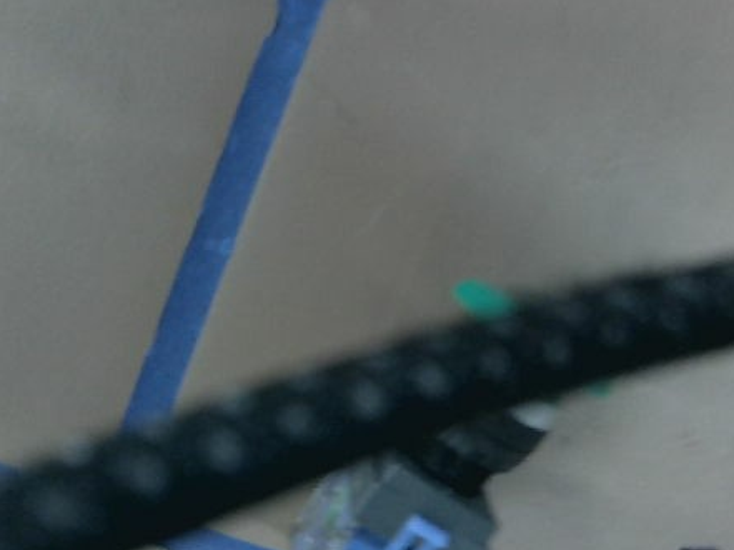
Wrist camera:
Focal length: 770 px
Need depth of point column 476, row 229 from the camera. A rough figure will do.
19 cm

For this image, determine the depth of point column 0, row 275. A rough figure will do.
18 cm

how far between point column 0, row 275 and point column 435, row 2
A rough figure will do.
12 cm

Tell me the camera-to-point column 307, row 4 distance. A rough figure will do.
18 cm

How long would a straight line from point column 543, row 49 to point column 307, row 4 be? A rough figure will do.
6 cm

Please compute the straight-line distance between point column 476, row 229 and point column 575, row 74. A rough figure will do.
4 cm

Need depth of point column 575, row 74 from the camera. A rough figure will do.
18 cm

